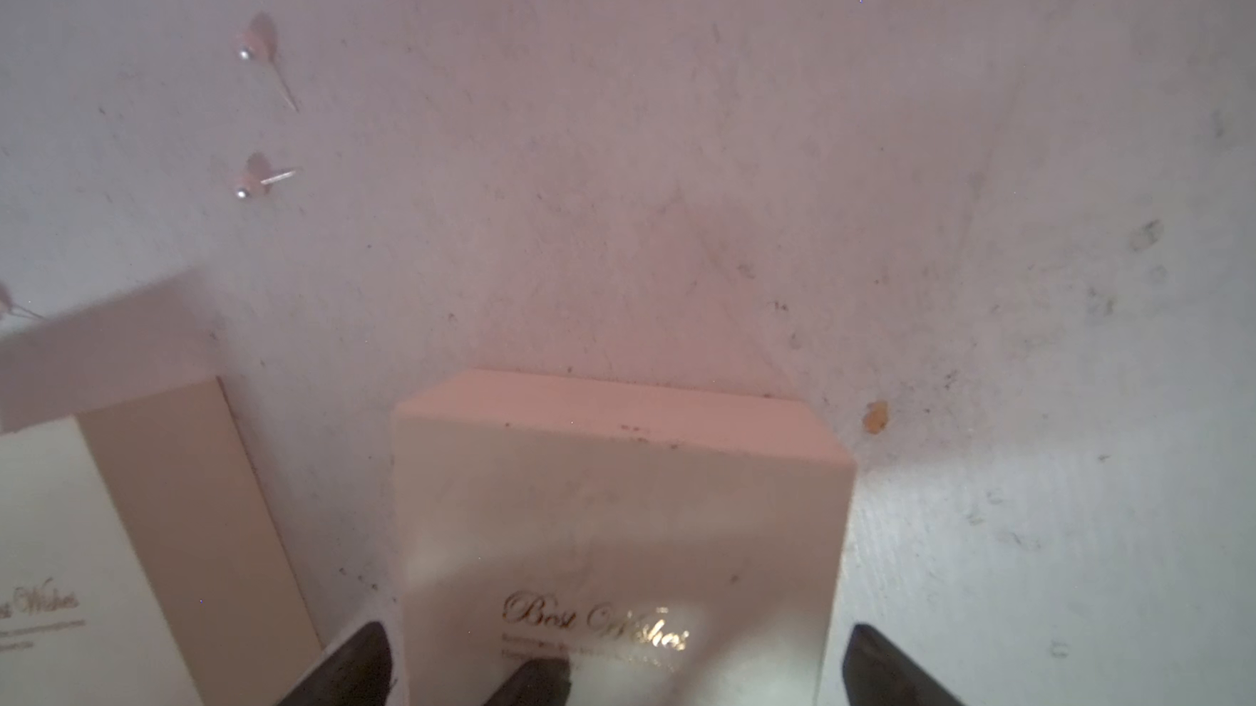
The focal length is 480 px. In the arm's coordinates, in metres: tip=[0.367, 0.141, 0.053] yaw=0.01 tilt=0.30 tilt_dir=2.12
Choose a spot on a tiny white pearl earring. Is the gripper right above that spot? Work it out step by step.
Tiny white pearl earring: at (256, 48)
Spot straight below the gripper: (619, 652)
Error right in the picture ≈ -0.098 m
Error up in the picture ≈ 0.120 m
Picture right, in the arm's axes = (cos(yaw), sin(yaw)) = (cos(0.01), sin(0.01)) = (1.000, 0.010)
Picture up, in the arm's axes = (-sin(yaw), cos(yaw)) = (-0.010, 1.000)
Move = error right × picture right + error up × picture up = -0.098 × (1.000, 0.010) + 0.120 × (-0.010, 1.000) = (-0.099, 0.119) m
New position = tip + move = (0.367, 0.141) + (-0.099, 0.119) = (0.268, 0.260) m
Distance to move = √((-0.099)² + 0.119²) = 0.155 m
Lined up (within 0.02 m)? 0.155 ≥ 0.02, so no
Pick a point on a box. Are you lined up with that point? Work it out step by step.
Box: at (137, 636)
Spot straight below the gripper: (619, 652)
Error right in the picture ≈ -0.130 m
Error up in the picture ≈ -0.020 m (measured parallel to the ground, though from here the point appears above the landing spot)
Picture right, in the arm's axes = (cos(yaw), sin(yaw)) = (cos(0.01), sin(0.01)) = (1.000, 0.010)
Picture up, in the arm's axes = (-sin(yaw), cos(yaw)) = (-0.010, 1.000)
Move = error right × picture right + error up × picture up = -0.130 × (1.000, 0.010) + (-0.020) × (-0.010, 1.000) = (-0.130, -0.021) m
New position = tip + move = (0.367, 0.141) + (-0.130, -0.021) = (0.237, 0.120) m
Distance to move = √((-0.130)² + (-0.021)²) = 0.132 m
Lined up (within 0.02 m)? 0.132 ≥ 0.02, so no
